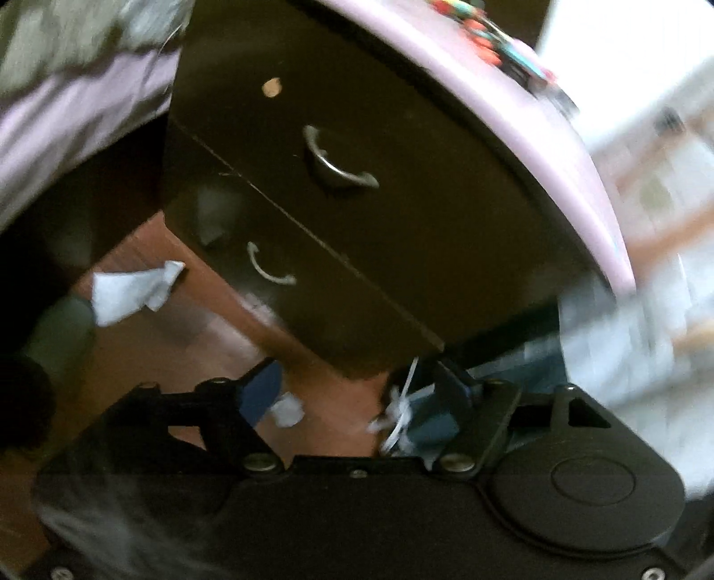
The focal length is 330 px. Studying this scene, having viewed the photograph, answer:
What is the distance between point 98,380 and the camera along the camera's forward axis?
346 mm

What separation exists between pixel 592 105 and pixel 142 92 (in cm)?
63.6

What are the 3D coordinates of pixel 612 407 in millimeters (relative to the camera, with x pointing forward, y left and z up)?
(208, -212, -98)

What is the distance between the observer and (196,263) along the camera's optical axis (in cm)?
50.6

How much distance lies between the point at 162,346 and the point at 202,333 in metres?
0.07

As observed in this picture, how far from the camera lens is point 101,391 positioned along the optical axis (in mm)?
341

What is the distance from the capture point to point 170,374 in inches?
16.34

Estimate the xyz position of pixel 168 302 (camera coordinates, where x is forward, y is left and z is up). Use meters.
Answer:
(0.458, 0.301, -0.018)

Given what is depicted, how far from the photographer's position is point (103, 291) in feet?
1.31

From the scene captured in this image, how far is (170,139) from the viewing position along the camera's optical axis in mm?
332

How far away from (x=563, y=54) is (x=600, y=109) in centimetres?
10.7

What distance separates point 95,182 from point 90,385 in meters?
0.28

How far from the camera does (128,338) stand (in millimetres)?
398

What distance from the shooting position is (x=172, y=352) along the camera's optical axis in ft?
1.41

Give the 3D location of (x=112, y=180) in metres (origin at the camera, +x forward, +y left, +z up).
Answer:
(0.330, 0.329, 0.146)

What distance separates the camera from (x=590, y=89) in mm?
358

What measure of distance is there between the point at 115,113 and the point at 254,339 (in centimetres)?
39.1
